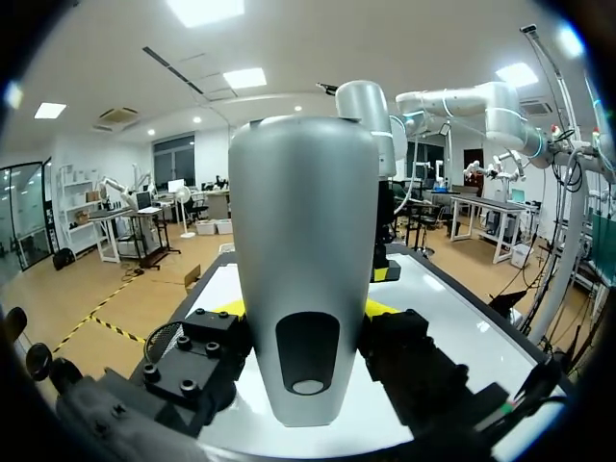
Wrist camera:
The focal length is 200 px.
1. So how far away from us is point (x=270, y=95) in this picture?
Approx. 321.3 centimeters.
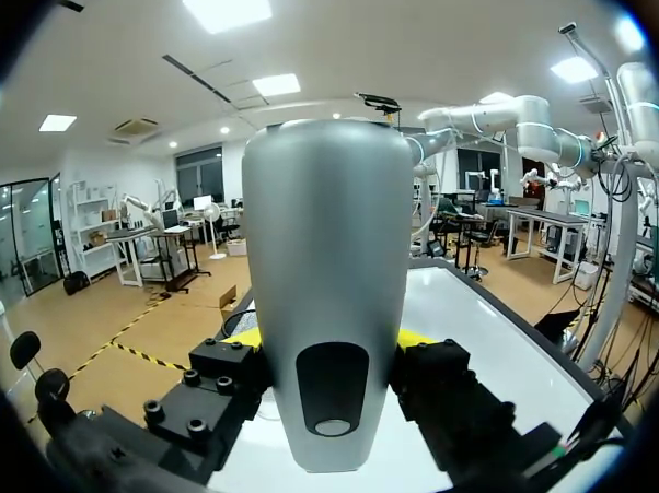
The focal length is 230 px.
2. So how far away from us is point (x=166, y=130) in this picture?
Approx. 329.8 centimeters.
